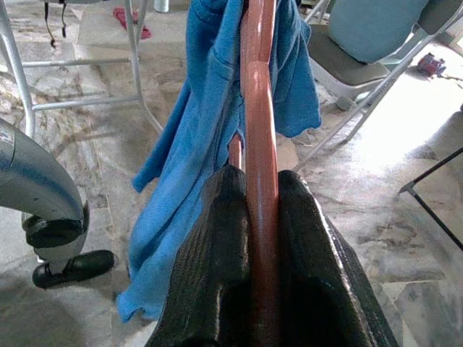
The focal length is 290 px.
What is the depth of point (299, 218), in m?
0.065
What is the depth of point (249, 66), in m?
0.097
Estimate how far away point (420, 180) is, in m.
1.173
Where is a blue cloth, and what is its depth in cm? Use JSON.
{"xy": [370, 29], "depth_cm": 97.4}
